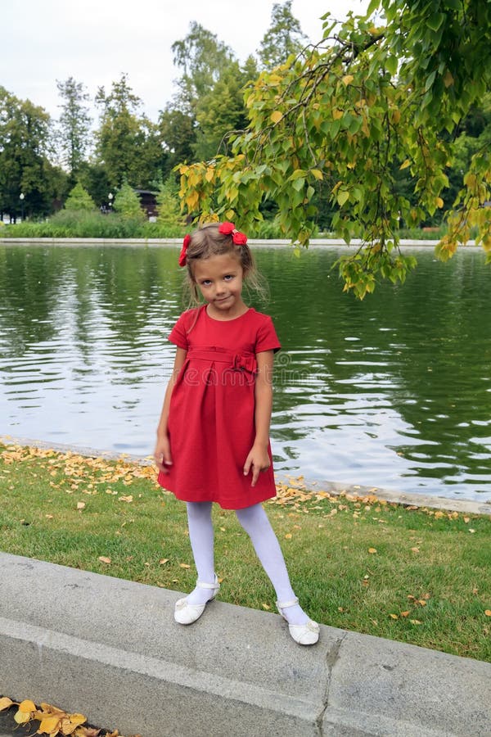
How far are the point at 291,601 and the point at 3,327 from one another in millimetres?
17259

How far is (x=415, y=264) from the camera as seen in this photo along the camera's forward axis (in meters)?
6.31

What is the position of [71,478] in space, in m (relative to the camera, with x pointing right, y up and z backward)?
(-1.62, -1.02, -6.74)

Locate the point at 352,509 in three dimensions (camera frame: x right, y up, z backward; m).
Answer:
(0.93, -1.23, -6.30)

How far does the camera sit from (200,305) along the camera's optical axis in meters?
3.49

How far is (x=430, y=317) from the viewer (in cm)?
2048

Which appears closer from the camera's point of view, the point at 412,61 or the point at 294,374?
the point at 412,61

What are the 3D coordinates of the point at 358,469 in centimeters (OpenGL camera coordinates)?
(133, -119, -852)

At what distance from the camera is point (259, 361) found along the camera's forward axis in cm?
310

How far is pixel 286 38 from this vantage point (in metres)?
75.2

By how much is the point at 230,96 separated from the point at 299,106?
68620mm

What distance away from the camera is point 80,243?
62.1 m

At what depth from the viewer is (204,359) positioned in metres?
3.09

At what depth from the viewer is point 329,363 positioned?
570 inches

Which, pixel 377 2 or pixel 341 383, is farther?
pixel 341 383

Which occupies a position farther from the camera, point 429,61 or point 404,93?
point 404,93

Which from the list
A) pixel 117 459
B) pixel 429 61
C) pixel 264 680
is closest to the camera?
pixel 264 680

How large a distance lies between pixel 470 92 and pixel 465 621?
10.4ft

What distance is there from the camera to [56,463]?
733cm

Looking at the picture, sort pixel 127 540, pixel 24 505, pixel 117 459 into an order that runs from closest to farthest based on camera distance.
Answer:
1. pixel 127 540
2. pixel 24 505
3. pixel 117 459

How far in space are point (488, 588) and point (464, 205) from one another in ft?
9.48

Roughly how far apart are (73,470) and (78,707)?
13.8ft

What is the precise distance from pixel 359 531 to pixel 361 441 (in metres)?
4.28
